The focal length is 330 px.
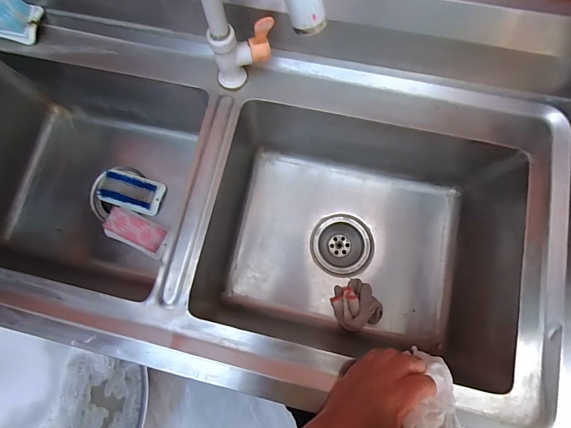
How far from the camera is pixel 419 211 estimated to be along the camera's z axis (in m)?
0.64

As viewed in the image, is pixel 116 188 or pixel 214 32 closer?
pixel 214 32

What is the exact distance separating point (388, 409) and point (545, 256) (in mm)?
277

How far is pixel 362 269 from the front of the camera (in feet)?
2.09

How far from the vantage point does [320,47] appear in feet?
1.57

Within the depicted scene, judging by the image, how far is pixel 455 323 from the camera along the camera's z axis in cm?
58.1

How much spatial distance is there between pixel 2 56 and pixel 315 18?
618mm

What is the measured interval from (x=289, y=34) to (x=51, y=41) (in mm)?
378

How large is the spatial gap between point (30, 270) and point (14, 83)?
343mm

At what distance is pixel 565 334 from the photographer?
16.17 inches

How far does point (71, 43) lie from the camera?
509 mm

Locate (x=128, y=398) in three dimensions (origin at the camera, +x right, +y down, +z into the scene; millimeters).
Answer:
(-482, 563, 1045)

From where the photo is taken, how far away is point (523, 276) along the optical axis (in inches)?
16.91

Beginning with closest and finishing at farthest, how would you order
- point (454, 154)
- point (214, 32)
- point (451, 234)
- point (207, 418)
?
point (214, 32) < point (454, 154) < point (451, 234) < point (207, 418)

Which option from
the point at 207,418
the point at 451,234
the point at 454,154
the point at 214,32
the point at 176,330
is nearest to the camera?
the point at 214,32

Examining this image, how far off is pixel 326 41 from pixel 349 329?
0.47 m

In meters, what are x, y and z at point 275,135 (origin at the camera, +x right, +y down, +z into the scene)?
(-0.018, -0.141, 0.593)

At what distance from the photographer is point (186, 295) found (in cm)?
43.1

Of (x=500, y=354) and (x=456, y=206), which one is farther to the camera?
(x=456, y=206)

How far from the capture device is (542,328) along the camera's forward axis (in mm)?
416

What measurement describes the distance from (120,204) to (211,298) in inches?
10.77

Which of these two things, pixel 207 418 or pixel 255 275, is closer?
pixel 255 275

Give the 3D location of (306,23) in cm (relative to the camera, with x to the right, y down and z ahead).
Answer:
(1.2, -11.4, 19.5)
